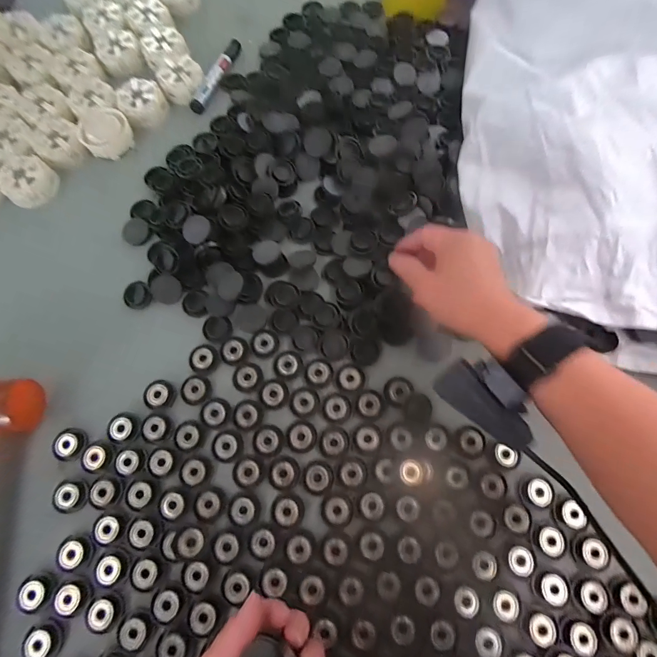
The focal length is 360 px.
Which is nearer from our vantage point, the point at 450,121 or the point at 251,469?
the point at 251,469

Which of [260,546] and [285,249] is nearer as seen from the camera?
[260,546]

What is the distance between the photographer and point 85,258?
2.256 feet

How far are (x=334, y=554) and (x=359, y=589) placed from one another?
3.6 cm

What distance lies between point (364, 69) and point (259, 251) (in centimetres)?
31.2

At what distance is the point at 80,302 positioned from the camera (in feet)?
2.332

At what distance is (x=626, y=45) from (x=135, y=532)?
743 mm

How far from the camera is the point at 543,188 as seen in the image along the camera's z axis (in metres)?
0.342

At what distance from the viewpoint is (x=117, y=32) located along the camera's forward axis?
514 mm

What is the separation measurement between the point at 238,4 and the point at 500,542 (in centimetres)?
81.2

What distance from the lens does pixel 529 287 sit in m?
0.308

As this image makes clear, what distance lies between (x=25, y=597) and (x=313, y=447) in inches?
11.45

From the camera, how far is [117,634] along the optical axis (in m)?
0.316

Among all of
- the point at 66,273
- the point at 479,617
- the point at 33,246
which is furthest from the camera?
the point at 66,273

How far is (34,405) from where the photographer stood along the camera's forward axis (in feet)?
1.238

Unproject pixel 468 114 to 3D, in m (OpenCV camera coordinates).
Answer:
(0.164, -0.250, 0.416)

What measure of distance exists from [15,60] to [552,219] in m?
0.728

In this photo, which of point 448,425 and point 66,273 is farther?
point 66,273

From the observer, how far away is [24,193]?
443 millimetres

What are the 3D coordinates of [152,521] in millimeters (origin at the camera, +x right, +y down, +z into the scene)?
(-169, 186, 343)

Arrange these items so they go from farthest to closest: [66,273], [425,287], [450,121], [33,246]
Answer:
[66,273] > [33,246] > [450,121] > [425,287]

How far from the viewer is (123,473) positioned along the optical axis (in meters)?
0.355

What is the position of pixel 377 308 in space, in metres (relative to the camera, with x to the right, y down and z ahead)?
(0.055, -0.022, 0.398)
